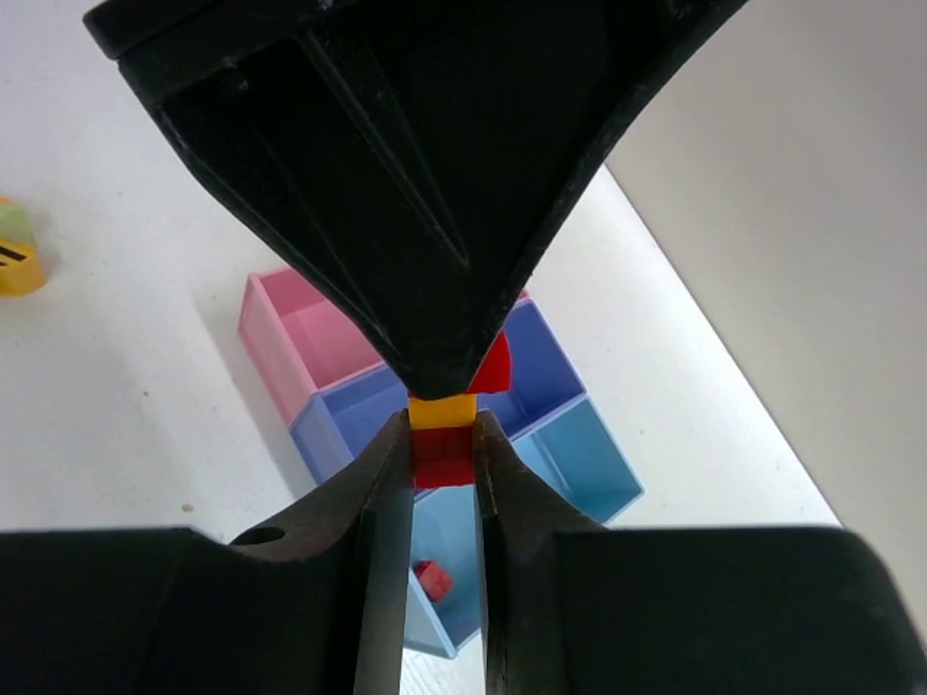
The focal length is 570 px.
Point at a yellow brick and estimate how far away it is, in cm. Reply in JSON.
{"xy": [455, 411], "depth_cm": 13.3}
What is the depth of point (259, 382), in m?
0.36
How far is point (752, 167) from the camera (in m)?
0.49
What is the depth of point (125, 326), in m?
0.34
